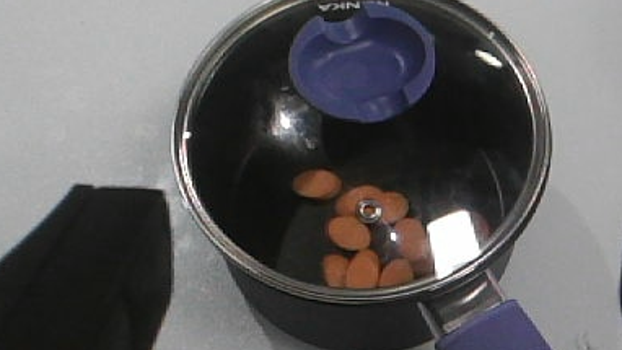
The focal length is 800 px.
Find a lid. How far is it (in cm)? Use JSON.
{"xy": [401, 106], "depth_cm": 32.8}
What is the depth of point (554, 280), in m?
0.42
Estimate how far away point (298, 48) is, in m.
0.34
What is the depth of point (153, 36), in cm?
51.5
